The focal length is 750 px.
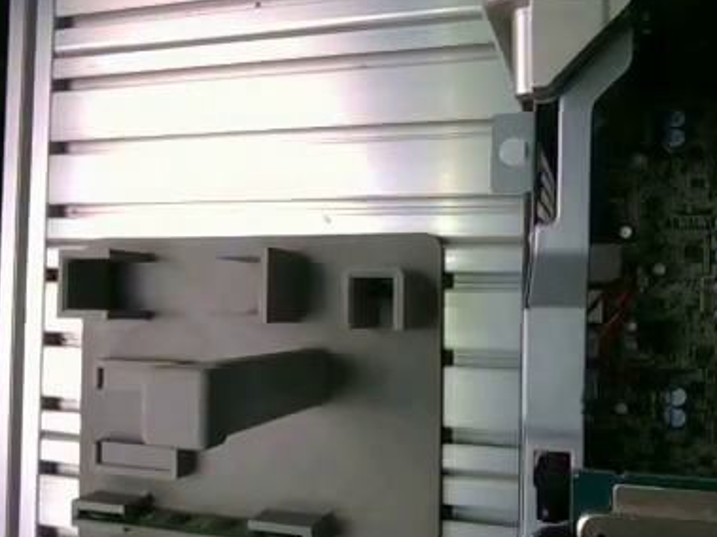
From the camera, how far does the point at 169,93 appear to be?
409mm

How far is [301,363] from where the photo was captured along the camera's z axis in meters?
0.34

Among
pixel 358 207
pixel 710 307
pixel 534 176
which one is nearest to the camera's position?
pixel 534 176

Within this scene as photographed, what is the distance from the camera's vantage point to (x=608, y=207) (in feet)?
1.03

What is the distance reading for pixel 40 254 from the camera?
42.7 centimetres

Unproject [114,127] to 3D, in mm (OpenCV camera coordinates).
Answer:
(-136, -79, 419)

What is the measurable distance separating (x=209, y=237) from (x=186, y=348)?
0.06 m

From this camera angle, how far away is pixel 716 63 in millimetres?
294

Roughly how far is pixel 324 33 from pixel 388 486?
0.23m

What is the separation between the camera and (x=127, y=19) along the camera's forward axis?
0.42m

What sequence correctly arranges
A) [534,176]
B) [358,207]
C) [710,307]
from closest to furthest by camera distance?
1. [534,176]
2. [710,307]
3. [358,207]

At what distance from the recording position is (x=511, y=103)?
0.35m

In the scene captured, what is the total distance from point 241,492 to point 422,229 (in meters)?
0.16

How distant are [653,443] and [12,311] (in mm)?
345

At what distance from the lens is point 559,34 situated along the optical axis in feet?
0.65

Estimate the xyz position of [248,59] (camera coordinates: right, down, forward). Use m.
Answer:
(-0.058, -0.110, 0.395)

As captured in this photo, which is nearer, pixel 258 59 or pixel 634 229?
pixel 634 229

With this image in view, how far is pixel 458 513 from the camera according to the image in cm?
34.8

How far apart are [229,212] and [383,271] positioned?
107 mm

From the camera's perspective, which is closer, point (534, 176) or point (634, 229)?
point (534, 176)

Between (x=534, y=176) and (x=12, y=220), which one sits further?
(x=12, y=220)

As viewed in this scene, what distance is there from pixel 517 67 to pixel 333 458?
8.66 inches

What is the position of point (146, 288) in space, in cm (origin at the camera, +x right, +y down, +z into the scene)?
(-11.3, 1.1, 39.9)
